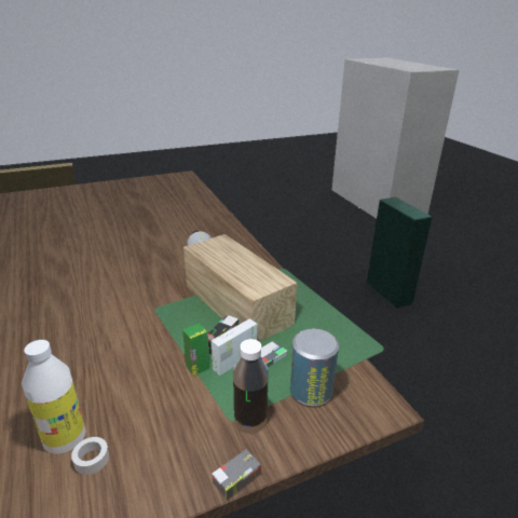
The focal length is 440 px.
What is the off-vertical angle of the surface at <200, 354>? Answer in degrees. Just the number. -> 0
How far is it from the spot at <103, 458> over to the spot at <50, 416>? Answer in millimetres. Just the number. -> 95
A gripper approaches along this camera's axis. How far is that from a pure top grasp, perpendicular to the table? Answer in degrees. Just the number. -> 60
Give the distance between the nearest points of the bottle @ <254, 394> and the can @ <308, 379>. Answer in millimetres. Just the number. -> 57
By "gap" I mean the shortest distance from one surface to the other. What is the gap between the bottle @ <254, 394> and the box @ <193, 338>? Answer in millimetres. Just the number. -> 111
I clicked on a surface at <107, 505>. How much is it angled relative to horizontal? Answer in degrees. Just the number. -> 0
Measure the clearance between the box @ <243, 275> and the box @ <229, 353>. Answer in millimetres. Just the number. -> 6
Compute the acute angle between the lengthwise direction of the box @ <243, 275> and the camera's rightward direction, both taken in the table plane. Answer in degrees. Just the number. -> 53
